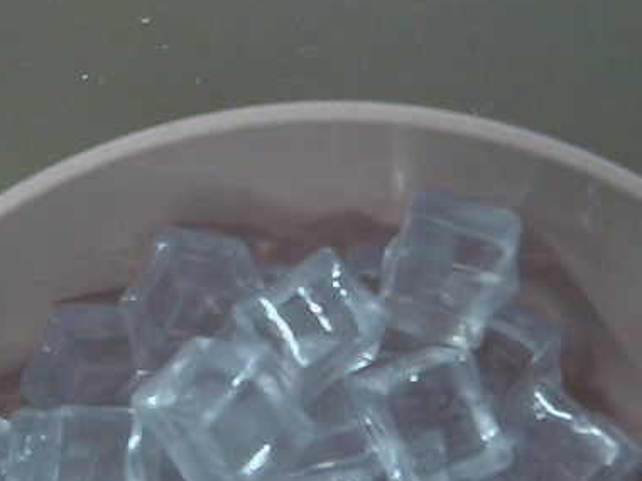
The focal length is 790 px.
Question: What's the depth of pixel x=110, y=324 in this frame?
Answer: Approx. 150 mm

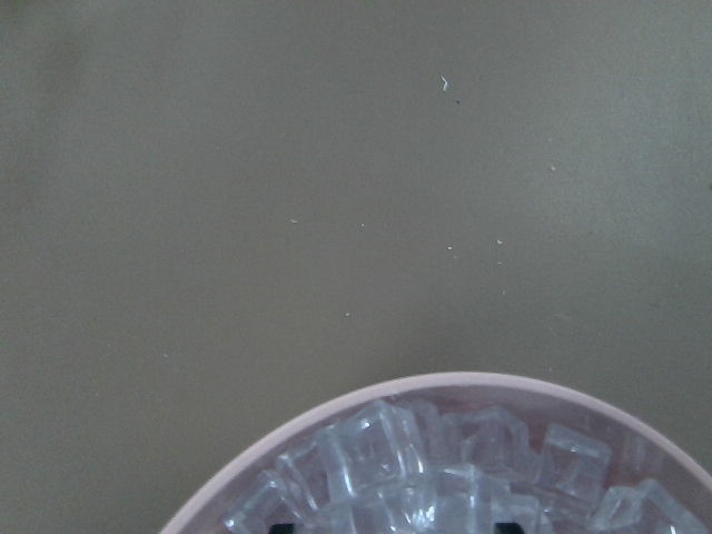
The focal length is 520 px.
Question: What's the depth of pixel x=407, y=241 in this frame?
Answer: Approx. 245 mm

